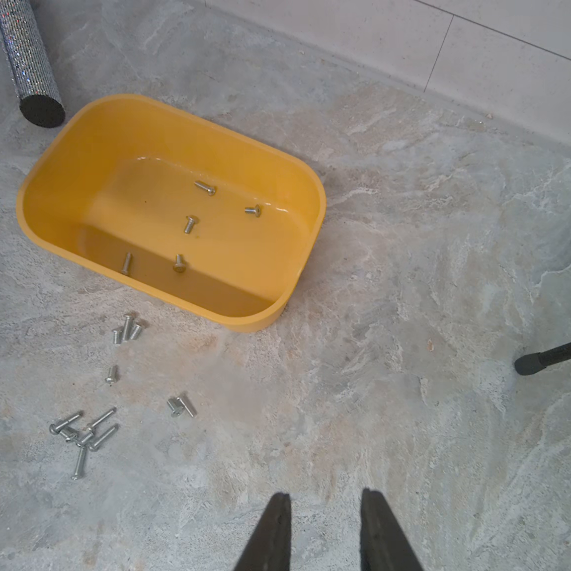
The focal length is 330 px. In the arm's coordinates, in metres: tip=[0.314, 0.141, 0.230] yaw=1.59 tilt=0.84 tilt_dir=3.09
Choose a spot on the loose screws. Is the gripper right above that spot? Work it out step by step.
Loose screws: at (85, 436)
Spot straight below the gripper: (307, 473)
Gap right in the picture: about -0.194 m
Gap up in the picture: about 0.027 m
Picture right, in the arm's axes = (cos(yaw), sin(yaw)) = (cos(1.59), sin(1.59)) = (-0.019, 1.000)
Picture up, in the arm's axes = (-sin(yaw), cos(yaw)) = (-1.000, -0.019)
Move = gap right * picture right + gap up * picture up = -0.194 * (-0.019, 1.000) + 0.027 * (-1.000, -0.019) = (-0.023, -0.195) m
Target = tip + move = (0.314, 0.141) + (-0.023, -0.195) = (0.291, -0.054) m
Distance to move = sqrt((-0.023)^2 + (-0.195)^2) = 0.196 m
Lined up (within 0.02 m)? 0.196 >= 0.02, so no
